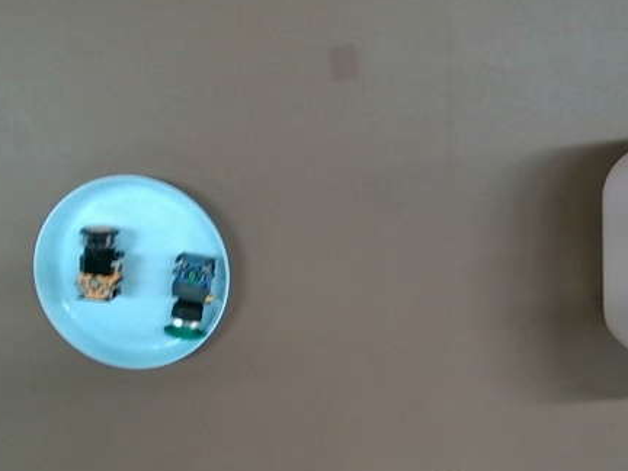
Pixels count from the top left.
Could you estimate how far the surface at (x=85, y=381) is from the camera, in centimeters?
55.8cm
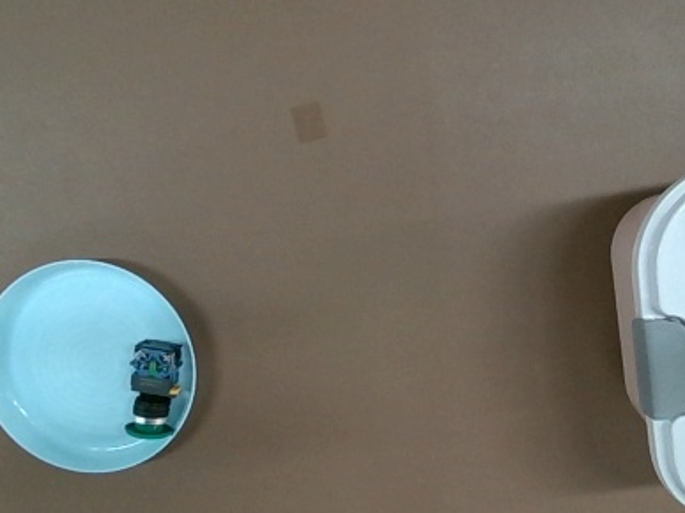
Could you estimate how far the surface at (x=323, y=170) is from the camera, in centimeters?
56.6cm
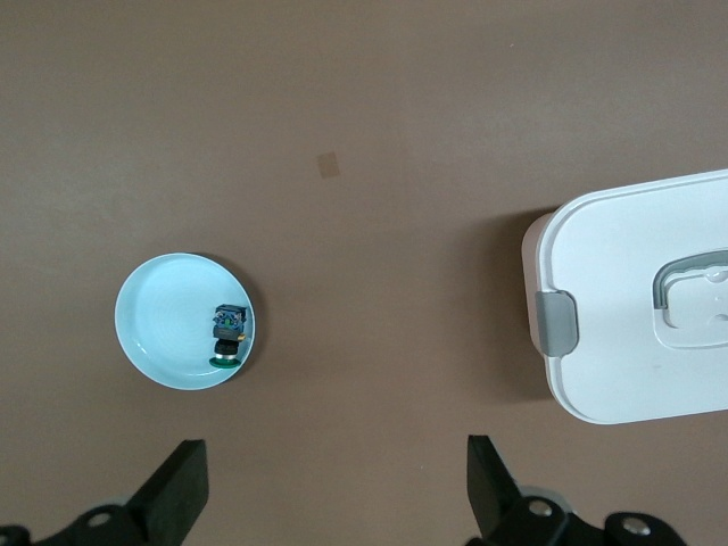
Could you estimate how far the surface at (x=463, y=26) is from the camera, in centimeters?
52.5cm
